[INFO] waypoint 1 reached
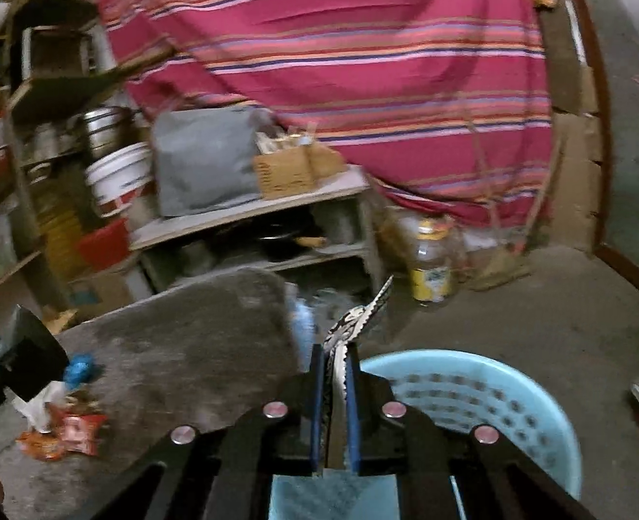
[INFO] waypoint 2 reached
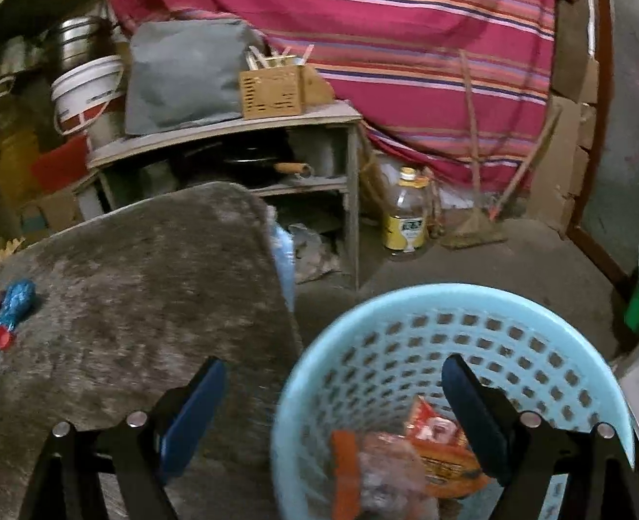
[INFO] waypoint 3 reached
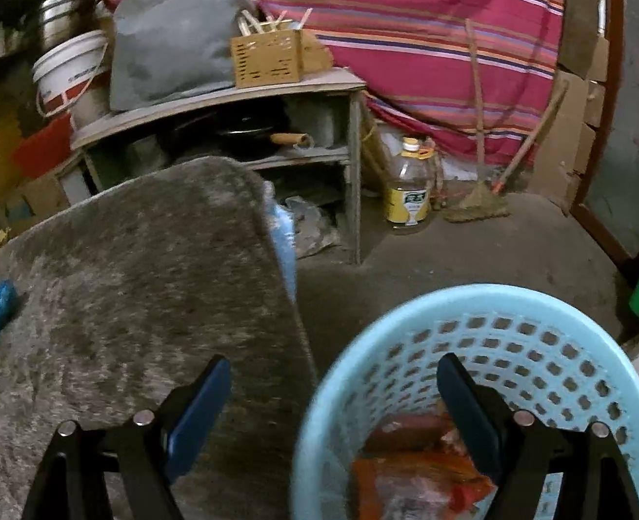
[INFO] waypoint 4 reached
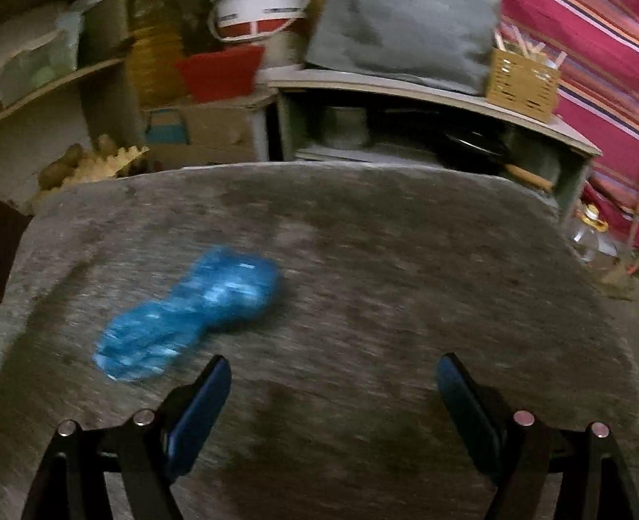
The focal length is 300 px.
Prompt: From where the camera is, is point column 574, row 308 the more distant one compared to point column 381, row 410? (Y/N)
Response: Y

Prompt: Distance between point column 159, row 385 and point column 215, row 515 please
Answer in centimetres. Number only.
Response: 8.4

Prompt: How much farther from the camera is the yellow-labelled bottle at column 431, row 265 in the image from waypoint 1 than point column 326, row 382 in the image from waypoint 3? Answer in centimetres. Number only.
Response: 90.1

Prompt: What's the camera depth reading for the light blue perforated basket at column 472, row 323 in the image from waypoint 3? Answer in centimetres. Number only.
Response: 19.9

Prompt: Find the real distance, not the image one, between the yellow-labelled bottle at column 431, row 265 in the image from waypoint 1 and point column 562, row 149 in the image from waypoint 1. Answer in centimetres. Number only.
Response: 94.8

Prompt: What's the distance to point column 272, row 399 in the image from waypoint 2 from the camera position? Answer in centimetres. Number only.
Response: 17.1

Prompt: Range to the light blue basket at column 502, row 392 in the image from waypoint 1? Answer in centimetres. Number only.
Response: 22.7

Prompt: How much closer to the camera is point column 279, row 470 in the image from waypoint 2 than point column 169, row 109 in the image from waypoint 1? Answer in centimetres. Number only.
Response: 93.0

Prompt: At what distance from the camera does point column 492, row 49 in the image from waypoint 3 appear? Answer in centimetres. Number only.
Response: 81.6

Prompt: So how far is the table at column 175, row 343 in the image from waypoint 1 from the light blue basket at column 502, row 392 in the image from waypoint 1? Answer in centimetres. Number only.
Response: 42.7

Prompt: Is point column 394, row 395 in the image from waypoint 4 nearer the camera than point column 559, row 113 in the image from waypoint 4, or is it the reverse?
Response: point column 394, row 395 in the image from waypoint 4

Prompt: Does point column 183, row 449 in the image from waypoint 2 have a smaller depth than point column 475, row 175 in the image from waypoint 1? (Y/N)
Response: Y

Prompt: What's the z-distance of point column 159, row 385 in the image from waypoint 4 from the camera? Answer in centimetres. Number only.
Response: 15.1

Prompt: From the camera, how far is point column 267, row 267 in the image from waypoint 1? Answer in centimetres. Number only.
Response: 94.5

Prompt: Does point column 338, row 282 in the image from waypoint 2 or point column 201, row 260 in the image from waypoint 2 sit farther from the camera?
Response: point column 338, row 282 in the image from waypoint 2

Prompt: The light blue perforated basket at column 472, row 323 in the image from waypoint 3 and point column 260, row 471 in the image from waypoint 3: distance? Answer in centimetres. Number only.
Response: 17.4

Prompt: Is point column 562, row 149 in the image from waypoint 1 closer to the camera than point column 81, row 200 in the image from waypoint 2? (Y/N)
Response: N

